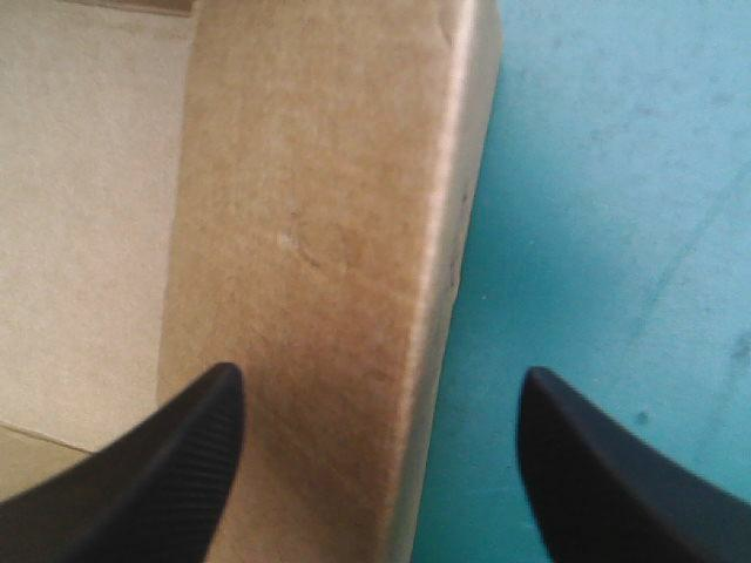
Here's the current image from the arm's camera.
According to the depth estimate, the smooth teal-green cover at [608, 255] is 18.7 cm from the camera.
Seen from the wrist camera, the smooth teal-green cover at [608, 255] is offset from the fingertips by 7.4 cm right.
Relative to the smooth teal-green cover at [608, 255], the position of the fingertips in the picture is lower.
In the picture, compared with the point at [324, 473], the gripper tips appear higher.
